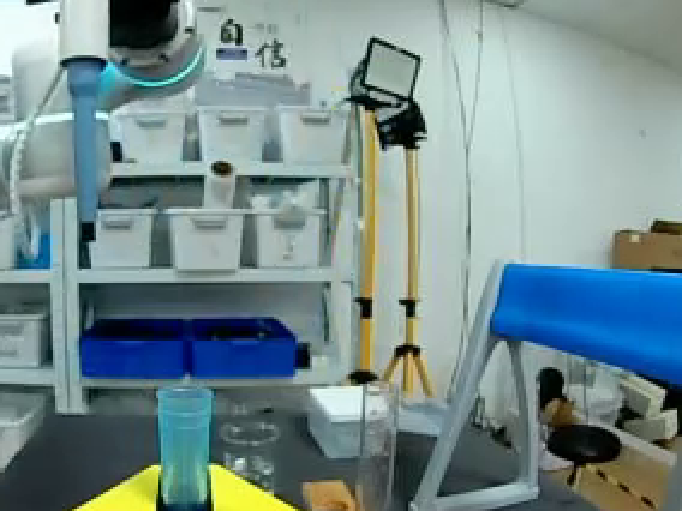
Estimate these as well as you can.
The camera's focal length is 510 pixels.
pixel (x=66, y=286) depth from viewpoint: 68.2 inches
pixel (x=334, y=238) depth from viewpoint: 96.2 inches
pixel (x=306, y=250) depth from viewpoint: 79.3 inches
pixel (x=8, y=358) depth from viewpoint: 67.2 inches
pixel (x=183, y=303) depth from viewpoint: 93.5 inches
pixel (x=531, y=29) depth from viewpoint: 120.2 inches
